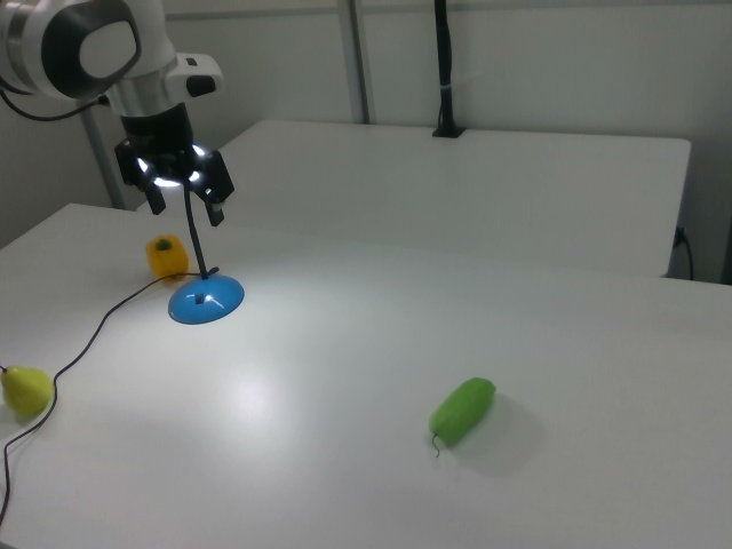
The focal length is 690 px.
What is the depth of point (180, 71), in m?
0.77
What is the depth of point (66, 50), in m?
0.64
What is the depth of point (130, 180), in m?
0.90
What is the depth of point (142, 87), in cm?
75.1
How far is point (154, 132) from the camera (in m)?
0.79
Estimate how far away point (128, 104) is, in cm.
76.3
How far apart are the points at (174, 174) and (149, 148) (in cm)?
4.9
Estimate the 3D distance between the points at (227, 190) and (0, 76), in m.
0.28
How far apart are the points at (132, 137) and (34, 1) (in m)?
0.19
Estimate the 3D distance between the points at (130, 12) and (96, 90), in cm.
9.1
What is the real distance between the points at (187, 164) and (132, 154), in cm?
9.0
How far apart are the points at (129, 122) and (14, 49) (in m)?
0.16
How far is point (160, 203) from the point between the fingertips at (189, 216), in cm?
4.6
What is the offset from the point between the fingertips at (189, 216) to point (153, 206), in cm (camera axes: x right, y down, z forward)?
-4.6, -1.3, -0.2
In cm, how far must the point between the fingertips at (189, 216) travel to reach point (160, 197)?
4.8
